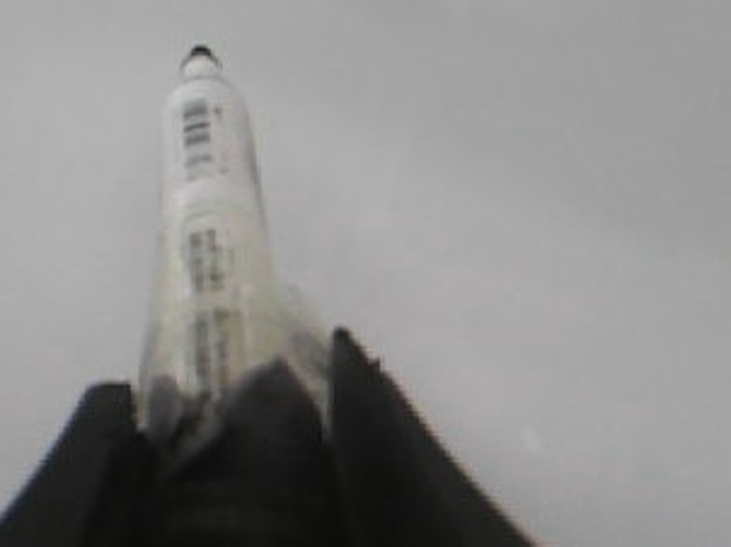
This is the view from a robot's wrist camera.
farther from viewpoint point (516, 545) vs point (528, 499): point (528, 499)
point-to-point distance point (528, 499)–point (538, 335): 4.0 cm
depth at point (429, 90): 28.8 cm
